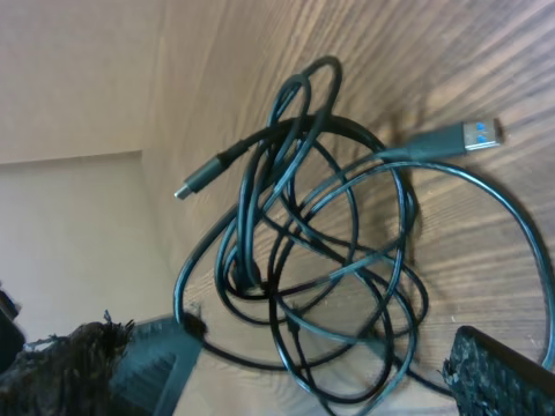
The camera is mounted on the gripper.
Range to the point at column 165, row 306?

95.2 cm

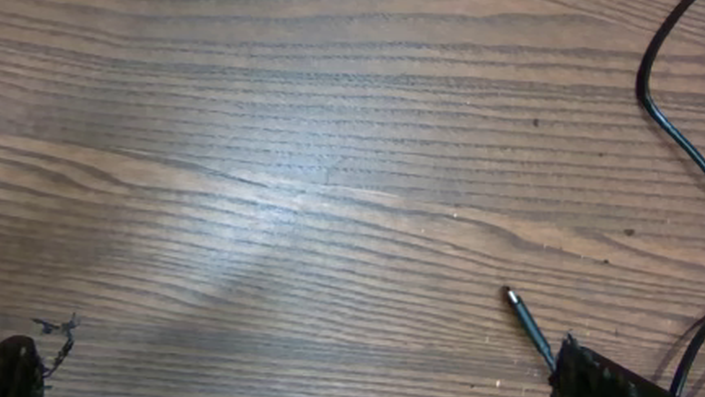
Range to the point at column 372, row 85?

25.9 cm

